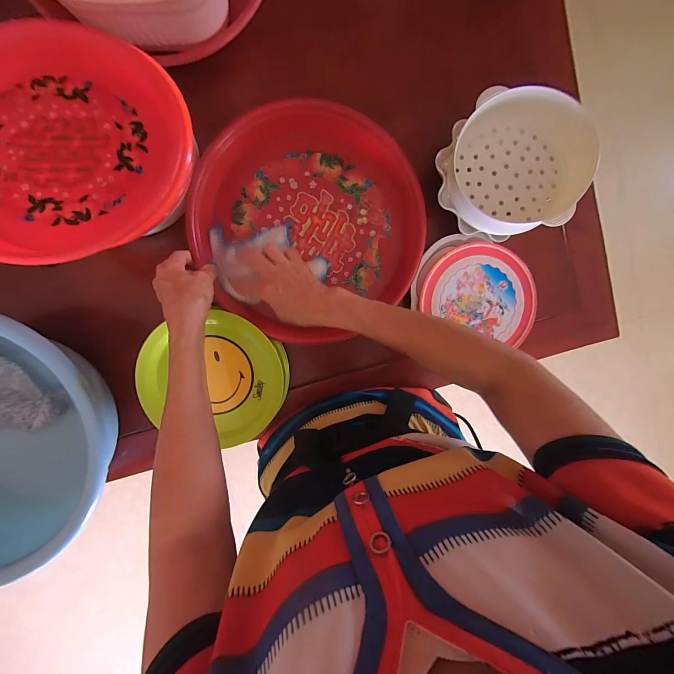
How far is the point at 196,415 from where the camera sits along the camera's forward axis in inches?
11.95

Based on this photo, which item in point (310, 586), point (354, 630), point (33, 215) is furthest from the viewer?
point (33, 215)

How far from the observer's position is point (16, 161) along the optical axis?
1.022 feet

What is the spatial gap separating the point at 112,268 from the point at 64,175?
0.658ft

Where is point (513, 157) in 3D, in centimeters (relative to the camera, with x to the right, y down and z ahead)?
(24.9, -25.3, 41.6)

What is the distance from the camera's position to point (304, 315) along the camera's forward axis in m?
0.357

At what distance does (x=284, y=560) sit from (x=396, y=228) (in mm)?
415

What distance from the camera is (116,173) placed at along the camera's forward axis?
1.043 feet

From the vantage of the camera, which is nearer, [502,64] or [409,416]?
[409,416]

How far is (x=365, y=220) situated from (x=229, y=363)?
0.948 ft

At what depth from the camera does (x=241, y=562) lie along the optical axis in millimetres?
241

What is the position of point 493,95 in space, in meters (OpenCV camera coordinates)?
(0.193, -0.299, 0.364)

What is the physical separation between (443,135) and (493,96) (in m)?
0.083

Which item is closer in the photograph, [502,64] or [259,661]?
[259,661]

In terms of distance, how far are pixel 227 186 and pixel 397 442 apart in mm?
402

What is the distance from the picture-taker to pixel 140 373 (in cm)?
40.9

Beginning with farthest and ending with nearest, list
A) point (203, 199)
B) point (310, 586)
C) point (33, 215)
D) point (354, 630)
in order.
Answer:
point (203, 199) → point (33, 215) → point (310, 586) → point (354, 630)

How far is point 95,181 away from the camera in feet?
1.032

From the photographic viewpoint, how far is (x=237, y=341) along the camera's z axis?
0.413 m

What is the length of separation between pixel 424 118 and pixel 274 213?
0.904ft

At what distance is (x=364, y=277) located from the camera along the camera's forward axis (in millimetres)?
445

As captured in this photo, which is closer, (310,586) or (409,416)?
(310,586)

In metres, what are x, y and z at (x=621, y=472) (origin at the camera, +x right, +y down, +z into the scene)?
(0.190, 0.090, 0.197)
